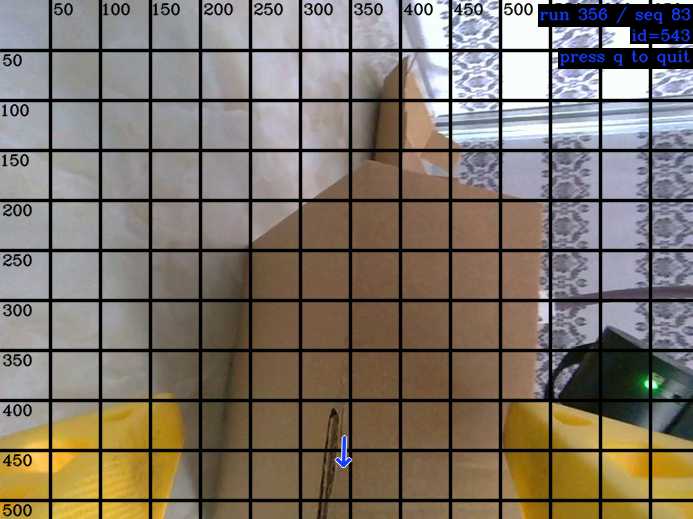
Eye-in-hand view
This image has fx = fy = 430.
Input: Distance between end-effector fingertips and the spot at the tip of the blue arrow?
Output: 1.1 centimetres
